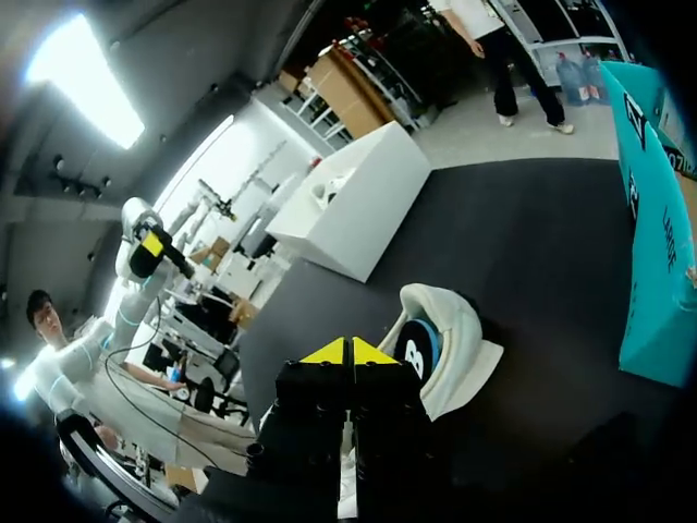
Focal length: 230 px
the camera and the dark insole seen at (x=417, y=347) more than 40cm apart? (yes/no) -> No
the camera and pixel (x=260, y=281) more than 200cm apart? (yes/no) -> Yes
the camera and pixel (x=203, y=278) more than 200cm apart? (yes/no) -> Yes
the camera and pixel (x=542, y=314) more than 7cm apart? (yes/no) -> Yes
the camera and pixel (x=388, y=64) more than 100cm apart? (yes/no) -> Yes
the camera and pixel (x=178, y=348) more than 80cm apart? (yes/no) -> Yes
